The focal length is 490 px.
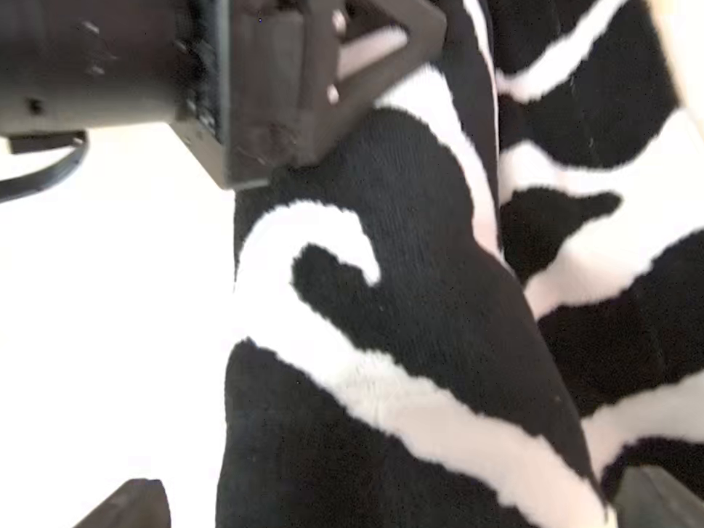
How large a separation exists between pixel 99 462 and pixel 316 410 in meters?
0.171

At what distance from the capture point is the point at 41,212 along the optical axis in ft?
1.024

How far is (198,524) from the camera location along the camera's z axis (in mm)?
234

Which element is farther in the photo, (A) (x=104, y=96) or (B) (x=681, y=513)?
(A) (x=104, y=96)

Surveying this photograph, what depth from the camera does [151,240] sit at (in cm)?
28.6

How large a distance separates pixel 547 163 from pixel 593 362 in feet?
0.300

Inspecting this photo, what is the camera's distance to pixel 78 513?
251 millimetres

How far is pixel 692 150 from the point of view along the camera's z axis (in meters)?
0.223

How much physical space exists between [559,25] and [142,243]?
0.258 metres

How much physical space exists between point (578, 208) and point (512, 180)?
1.32 inches

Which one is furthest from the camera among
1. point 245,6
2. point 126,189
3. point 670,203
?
point 126,189

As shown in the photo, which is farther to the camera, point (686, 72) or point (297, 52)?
point (686, 72)

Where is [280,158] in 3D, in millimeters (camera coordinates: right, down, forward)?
(-22, -32, 156)

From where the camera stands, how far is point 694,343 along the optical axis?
0.199 metres

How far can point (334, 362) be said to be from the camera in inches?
5.73

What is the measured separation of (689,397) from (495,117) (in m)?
0.135

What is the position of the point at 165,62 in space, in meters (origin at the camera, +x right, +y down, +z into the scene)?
(-0.052, -0.054, 0.139)

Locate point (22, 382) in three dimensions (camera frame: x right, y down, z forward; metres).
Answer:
(-0.177, 0.059, 0.280)

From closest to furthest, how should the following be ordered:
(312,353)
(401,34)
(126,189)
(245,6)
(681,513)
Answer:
(681,513) → (245,6) → (312,353) → (401,34) → (126,189)

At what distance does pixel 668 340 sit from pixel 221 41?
203 mm

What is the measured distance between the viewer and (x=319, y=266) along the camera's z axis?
0.521 feet

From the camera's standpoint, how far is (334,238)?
0.161 m

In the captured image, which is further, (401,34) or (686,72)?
(686,72)
